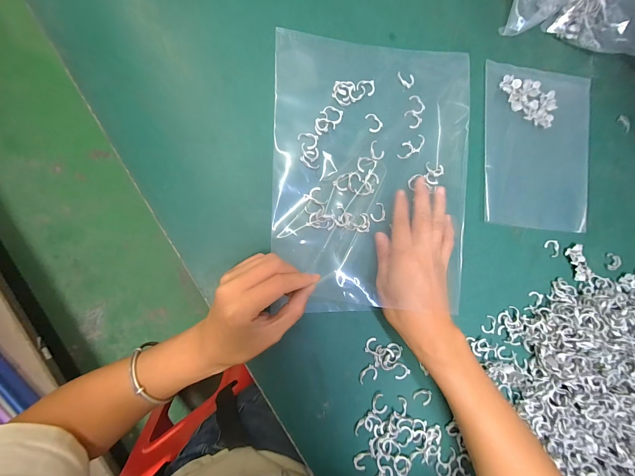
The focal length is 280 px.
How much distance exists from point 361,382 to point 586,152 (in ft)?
1.338

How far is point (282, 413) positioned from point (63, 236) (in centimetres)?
100.1

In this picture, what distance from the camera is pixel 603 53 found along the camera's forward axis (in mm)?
366

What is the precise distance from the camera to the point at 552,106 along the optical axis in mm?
347

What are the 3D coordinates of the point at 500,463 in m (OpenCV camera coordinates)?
(0.152, 0.188, 0.231)

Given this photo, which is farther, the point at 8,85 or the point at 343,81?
the point at 8,85

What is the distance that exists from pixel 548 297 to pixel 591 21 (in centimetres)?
35.1

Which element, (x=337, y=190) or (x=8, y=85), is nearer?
(x=337, y=190)

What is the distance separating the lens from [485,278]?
1.097ft

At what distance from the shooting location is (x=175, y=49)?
28.6cm

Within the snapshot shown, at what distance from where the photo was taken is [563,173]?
358 mm

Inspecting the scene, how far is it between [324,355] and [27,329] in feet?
2.773

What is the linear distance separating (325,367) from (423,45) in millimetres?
385

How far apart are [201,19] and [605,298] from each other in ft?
1.866

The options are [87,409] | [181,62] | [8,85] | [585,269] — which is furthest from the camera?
[8,85]

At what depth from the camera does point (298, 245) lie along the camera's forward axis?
0.964ft

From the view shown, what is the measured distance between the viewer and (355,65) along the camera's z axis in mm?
314

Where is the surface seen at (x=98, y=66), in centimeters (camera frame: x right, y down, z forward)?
(-20.7, -16.2, 26.4)

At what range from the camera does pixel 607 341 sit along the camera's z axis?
1.038 ft

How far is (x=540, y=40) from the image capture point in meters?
0.361

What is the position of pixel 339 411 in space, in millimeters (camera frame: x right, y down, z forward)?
(23, 183, 294)

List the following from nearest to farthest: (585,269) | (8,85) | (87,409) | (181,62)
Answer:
(87,409) < (181,62) < (585,269) < (8,85)

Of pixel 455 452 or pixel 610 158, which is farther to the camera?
pixel 610 158
